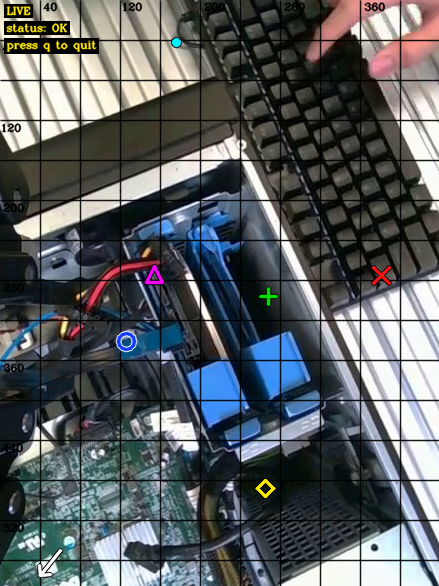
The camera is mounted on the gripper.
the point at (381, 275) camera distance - 0.352 m
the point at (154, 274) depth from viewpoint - 0.219 m
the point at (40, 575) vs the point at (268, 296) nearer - the point at (268, 296)
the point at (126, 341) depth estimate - 0.176 m
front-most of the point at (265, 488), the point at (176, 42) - the point at (265, 488)
